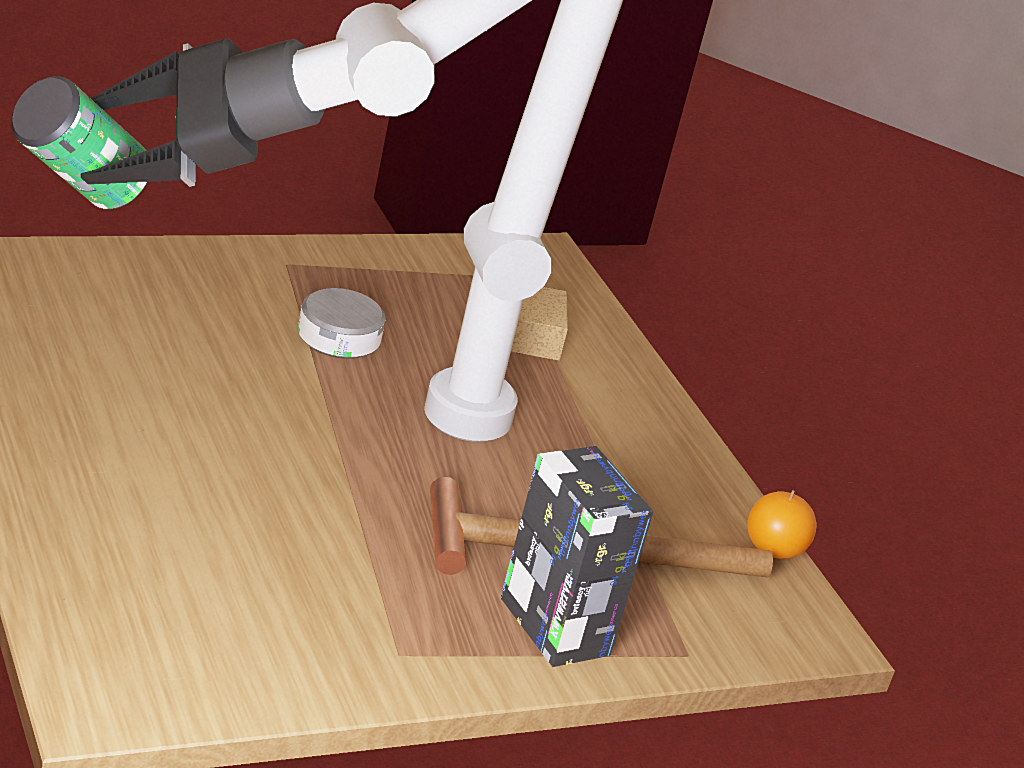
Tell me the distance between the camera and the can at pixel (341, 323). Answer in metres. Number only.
2.1
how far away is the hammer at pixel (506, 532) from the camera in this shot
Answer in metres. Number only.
1.9
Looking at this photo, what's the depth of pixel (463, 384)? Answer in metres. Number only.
2.1
